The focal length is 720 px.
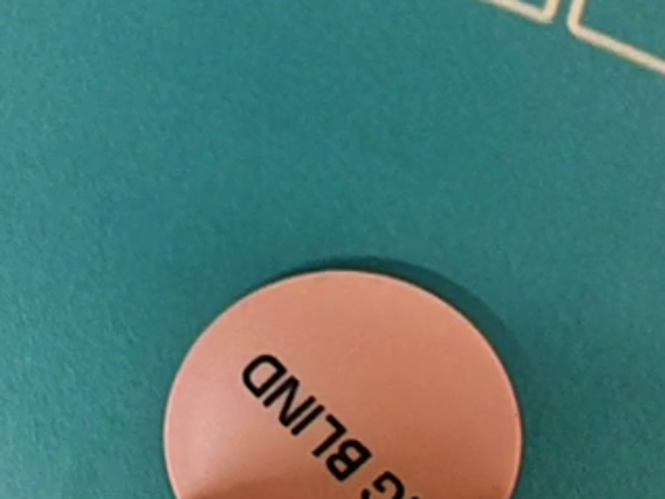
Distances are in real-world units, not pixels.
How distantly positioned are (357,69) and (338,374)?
0.042m

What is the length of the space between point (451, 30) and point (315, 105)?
2.2 centimetres

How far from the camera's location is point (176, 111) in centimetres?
9.9

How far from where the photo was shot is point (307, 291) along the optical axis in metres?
0.096

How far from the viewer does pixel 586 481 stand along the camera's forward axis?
9.8 centimetres

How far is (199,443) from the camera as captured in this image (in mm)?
96

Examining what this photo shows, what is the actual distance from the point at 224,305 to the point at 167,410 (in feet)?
0.055

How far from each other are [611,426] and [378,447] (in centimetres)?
3.5

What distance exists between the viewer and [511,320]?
0.098 meters

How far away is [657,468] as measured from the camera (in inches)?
3.85

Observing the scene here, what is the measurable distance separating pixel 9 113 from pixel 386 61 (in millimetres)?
57

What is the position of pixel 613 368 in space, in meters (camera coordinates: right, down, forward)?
(0.040, 0.018, 0.098)

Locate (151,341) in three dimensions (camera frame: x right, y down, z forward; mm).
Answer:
(-26, 13, 100)

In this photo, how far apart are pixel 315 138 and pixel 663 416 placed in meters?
0.066

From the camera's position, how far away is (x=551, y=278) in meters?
0.098

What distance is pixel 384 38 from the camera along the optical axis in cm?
9.8

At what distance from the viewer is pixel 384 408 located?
3.71 inches

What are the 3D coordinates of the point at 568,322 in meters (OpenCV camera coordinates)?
(0.033, 0.011, 0.098)
